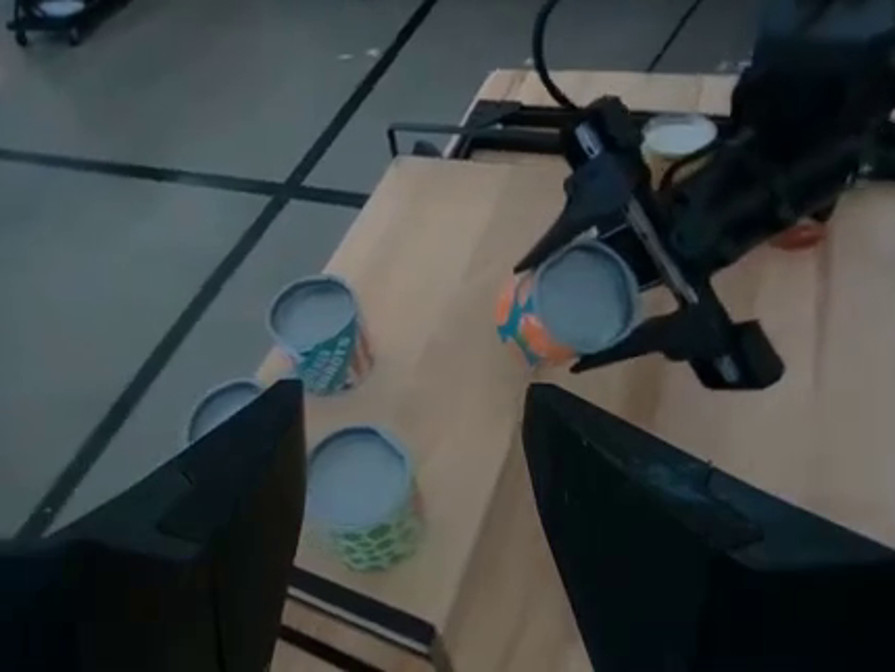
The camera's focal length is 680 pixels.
Q: how far r the fingers from the can located at [313, 318]
A: around 35.7 centimetres
